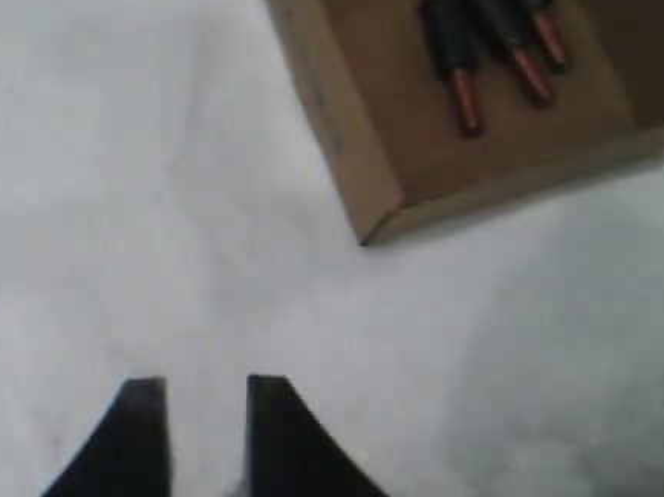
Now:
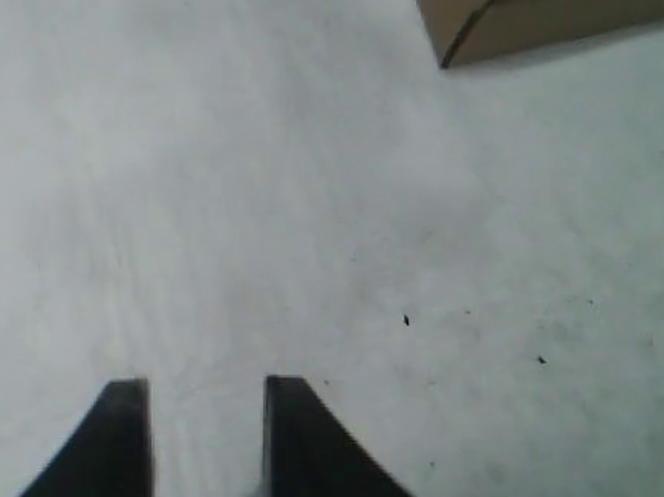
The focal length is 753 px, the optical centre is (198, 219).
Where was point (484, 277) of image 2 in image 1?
[416, 462]
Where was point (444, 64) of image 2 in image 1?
[362, 243]
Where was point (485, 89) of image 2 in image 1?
[404, 266]
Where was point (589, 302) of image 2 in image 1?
[518, 480]
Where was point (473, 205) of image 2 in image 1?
[401, 386]
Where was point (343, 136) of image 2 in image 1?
[271, 321]
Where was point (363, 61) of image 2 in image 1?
[285, 242]
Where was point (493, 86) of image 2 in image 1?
[411, 262]
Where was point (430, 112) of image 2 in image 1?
[353, 292]
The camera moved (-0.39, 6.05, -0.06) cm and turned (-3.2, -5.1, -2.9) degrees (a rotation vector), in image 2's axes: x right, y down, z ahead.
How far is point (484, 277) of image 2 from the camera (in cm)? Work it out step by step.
In image 1: (416, 462)
Lens distortion: small
Without the rotation = (416, 462) rotated by (3.2, 5.1, 2.9) degrees = (474, 435)
Parallax in y = 435 - 277 = 158 px
Pixels from centre = 435 - 219 = 216 px
Depth = (focal length * move down - pixels from centre * move ahead) / parallax = (753 * 6.05 - 216 * (-0.06)) / 158 = (4555.65 - (-12.96)) / 158 = 4568.61 / 158 = 28.9 cm
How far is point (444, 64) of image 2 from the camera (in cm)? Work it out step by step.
In image 1: (362, 243)
Lens distortion: small
Without the rotation = (362, 243) rotated by (3.2, 5.1, 2.9) degrees = (433, 211)
Parallax in y = 211 - 64 = 147 px
Pixels from centre = 211 - 219 = -8 px
Depth = (focal length * move down - pixels from centre * move ahead) / parallax = (753 * 6.05 - (-8) * (-0.06)) / 147 = (4555.65 - 0.48) / 147 = 4555.17 / 147 = 31.0 cm
